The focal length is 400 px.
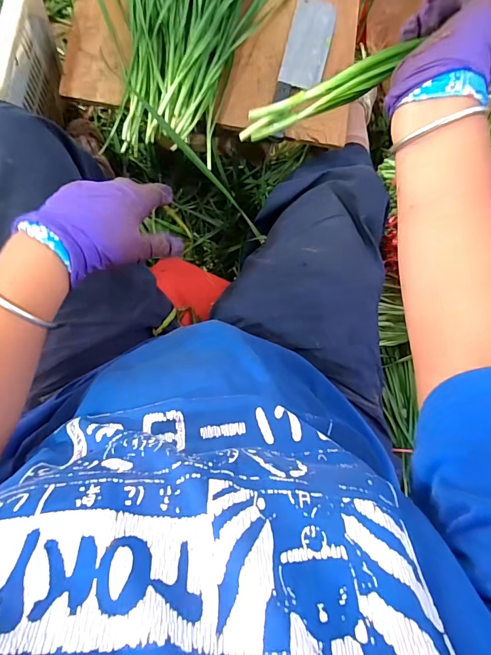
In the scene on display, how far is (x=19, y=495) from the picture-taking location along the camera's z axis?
199 mm

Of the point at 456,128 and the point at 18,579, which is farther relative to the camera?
the point at 456,128

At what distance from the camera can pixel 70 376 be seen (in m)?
0.388

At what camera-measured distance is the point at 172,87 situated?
57.8 centimetres

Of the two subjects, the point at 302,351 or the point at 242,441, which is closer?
the point at 242,441

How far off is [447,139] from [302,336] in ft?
0.779

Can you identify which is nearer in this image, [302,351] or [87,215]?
[87,215]

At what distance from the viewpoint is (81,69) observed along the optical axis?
2.001ft

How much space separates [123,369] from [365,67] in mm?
323

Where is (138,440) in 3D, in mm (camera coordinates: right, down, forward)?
(-66, 70, 247)

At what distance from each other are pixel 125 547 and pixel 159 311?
0.983ft

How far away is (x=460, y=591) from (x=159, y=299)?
376mm

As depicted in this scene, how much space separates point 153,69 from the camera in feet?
1.965

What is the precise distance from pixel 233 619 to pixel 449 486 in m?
0.141

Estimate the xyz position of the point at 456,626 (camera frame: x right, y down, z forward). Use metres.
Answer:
(0.089, 0.126, 0.173)

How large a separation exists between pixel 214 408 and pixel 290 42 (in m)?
0.653

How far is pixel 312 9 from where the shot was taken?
2.204 feet

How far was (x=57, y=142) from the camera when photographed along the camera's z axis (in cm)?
45.4

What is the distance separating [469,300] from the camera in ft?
0.874

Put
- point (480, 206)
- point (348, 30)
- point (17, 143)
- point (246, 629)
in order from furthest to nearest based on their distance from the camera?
point (348, 30), point (17, 143), point (480, 206), point (246, 629)

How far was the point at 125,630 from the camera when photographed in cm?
15.5

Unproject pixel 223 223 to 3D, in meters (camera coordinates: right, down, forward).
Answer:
(-0.045, -0.208, 0.790)

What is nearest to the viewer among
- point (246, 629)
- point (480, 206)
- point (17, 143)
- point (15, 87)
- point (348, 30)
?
point (246, 629)
